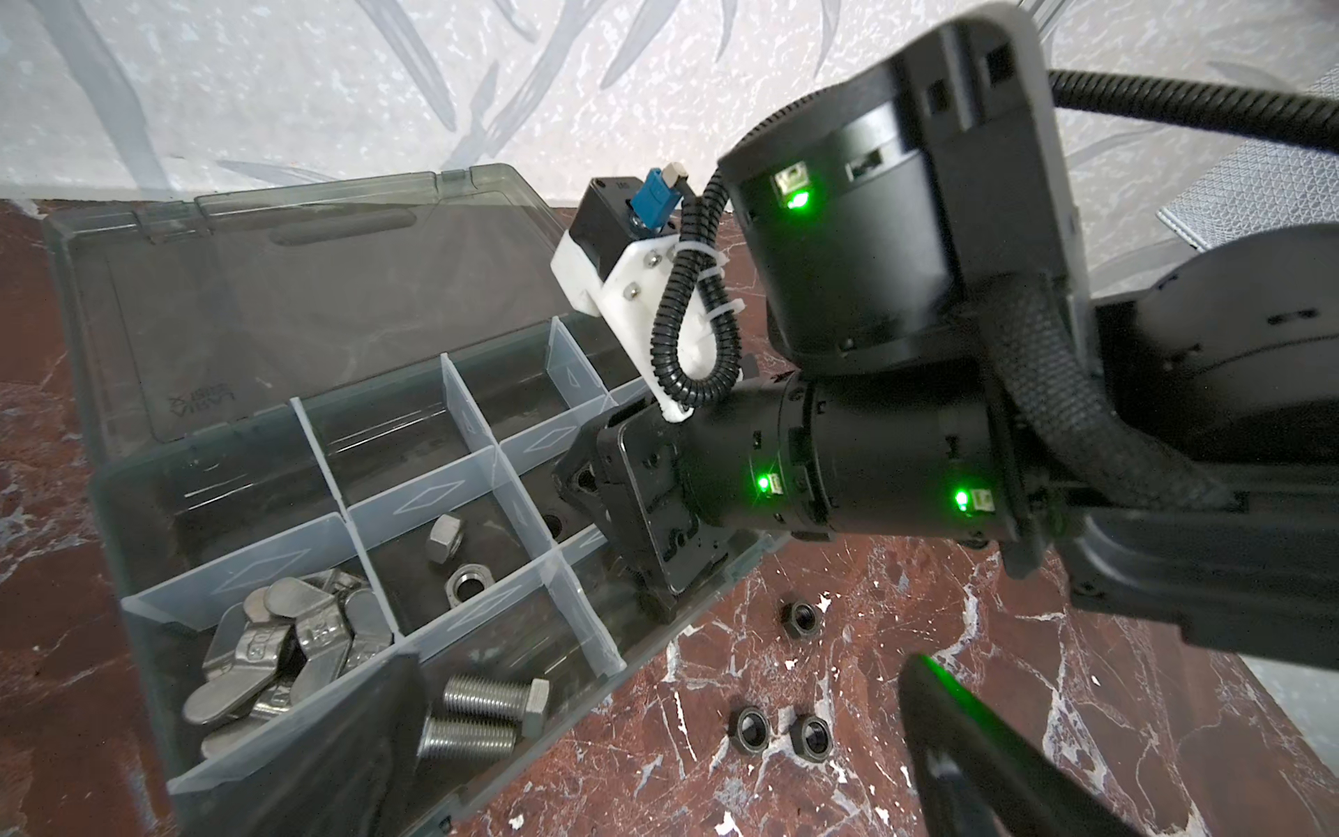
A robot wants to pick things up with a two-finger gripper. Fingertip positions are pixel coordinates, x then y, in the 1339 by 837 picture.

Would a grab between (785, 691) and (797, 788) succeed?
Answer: No

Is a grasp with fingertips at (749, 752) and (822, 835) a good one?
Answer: No

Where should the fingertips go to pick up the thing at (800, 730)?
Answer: [[801, 691], [816, 787]]

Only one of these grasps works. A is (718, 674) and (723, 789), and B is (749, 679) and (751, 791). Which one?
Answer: B

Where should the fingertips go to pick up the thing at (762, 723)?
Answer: [[741, 688], [752, 780]]

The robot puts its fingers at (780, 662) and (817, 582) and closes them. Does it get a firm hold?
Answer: Yes

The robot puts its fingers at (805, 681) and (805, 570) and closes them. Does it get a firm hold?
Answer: Yes

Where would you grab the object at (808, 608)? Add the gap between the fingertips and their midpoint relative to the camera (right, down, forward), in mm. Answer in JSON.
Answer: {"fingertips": [[795, 587], [806, 658]], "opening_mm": 43, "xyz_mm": [89, 128, 314]}

